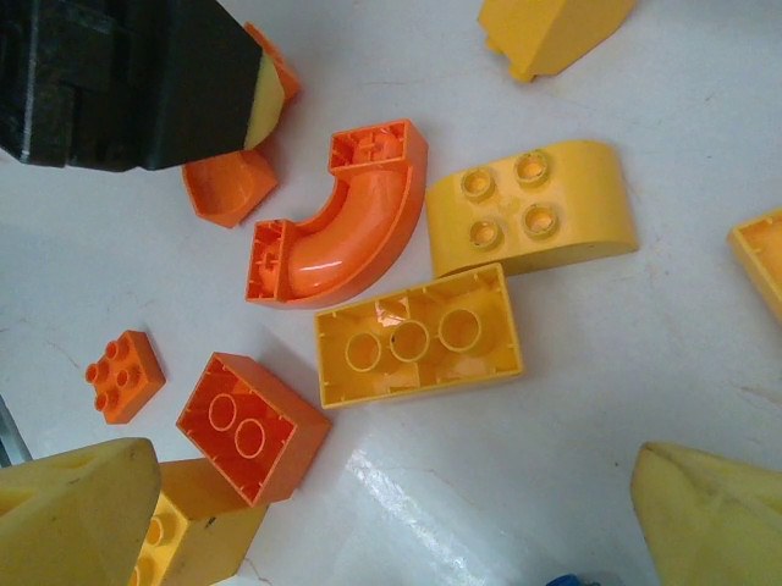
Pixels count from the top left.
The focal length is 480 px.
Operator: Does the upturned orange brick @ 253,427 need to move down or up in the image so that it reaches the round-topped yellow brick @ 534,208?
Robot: up
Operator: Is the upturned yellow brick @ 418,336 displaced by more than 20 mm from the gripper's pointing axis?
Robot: no
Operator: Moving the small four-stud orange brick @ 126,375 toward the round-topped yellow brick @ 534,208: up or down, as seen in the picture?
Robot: up
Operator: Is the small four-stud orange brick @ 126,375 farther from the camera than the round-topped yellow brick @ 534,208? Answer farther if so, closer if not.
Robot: farther
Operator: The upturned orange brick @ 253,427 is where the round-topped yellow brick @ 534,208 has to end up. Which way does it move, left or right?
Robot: left
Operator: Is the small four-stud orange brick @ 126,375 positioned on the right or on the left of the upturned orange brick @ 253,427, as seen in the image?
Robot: left
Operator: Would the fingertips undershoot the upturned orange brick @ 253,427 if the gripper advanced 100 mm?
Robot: no
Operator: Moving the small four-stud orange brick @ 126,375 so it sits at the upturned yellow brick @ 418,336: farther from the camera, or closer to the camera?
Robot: closer
